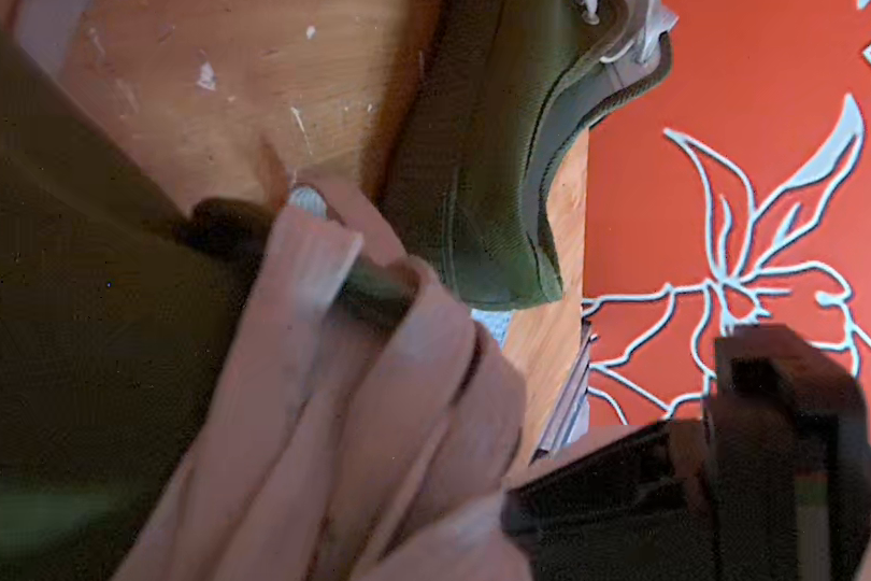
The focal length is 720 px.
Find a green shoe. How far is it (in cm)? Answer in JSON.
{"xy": [554, 41], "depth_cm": 29.2}
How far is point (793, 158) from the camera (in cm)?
69.8
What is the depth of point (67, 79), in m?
0.150
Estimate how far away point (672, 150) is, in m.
0.739
